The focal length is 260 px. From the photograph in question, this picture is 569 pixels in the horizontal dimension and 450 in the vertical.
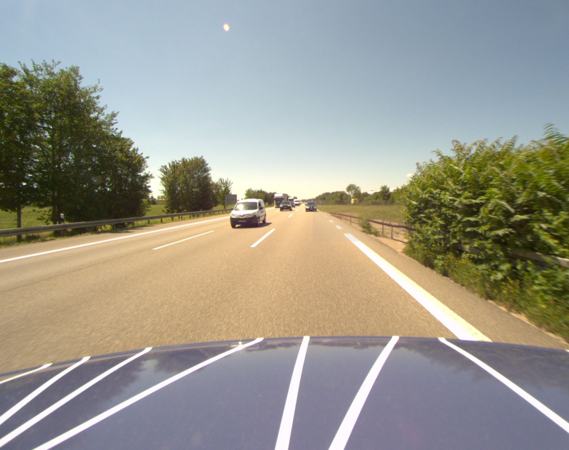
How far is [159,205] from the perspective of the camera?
3249cm

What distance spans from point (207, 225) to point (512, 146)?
19514mm

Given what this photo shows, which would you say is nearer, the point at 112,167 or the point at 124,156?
the point at 112,167

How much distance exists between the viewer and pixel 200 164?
1695 inches

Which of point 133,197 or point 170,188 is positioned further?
point 170,188

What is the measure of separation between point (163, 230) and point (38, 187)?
29.1 feet

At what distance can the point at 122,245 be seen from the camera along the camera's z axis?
11965mm

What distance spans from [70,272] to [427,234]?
9.27 m

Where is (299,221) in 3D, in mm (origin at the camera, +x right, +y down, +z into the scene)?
(1351, -358, 21360)

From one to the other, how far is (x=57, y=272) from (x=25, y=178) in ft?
55.8

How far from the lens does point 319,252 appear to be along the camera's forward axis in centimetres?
841

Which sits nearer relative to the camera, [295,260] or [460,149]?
[460,149]

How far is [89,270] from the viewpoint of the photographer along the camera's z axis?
25.0 ft

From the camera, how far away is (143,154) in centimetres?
2650

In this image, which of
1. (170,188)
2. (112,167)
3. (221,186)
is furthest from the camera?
(221,186)

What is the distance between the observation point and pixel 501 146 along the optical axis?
4.25 m

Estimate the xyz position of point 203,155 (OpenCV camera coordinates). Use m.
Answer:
(-13.26, -11.67, 44.37)

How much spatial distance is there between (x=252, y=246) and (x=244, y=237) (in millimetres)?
2963

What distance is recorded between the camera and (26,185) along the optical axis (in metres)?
19.6

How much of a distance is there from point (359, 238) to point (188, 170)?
38.0m

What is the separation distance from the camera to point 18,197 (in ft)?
58.4

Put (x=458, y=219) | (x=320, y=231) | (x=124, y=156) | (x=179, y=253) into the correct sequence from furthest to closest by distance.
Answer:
(x=124, y=156)
(x=320, y=231)
(x=179, y=253)
(x=458, y=219)

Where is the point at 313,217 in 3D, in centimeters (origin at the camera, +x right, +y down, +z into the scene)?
(276, -69, 2434)
